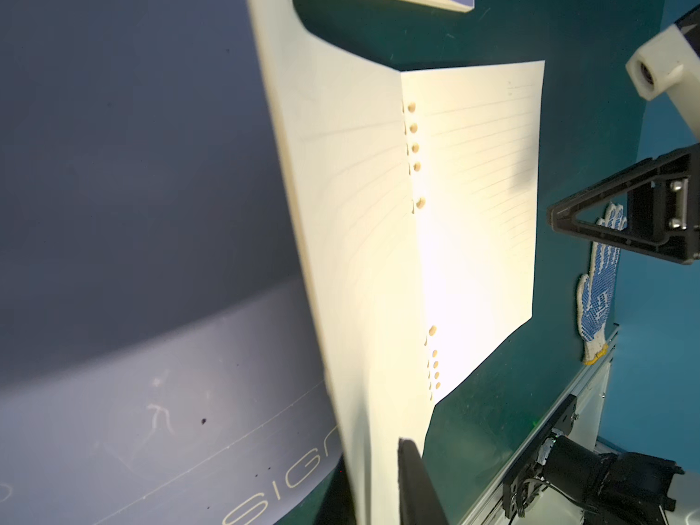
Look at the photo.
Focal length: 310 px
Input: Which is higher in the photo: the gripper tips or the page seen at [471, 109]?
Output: In the photo, the page seen at [471, 109] appears higher than the gripper tips.
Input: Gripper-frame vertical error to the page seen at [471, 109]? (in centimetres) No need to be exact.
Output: You'd move 8 centimetres up.
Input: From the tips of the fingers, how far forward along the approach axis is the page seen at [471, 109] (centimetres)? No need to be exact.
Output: The page seen at [471, 109] is 16 centimetres ahead.
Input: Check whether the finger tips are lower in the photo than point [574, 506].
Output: No.
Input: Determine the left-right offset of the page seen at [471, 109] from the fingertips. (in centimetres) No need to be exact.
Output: Should be 6 centimetres right.
